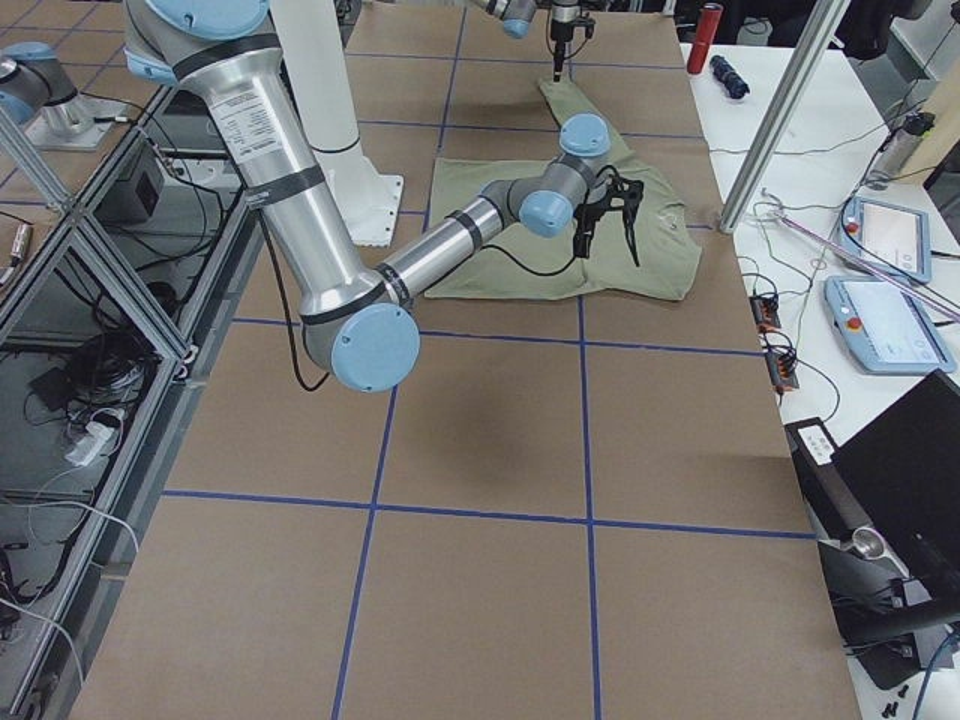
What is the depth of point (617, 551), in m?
0.98
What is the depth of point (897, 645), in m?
0.96
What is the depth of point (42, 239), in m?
1.47
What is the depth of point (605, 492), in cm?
103.9
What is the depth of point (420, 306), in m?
1.30
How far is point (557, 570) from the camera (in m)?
0.96
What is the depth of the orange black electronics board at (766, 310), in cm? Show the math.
Real span ≈ 9.2 cm
Opposite edges: (762, 292), (769, 329)
Apparent span = √((769 − 762)² + (329 − 292)²) = 38 px
Focal length ≈ 550 px
Depth = focal length × real span / apparent span = 550 × 9.2 / 38 = 133.2 cm
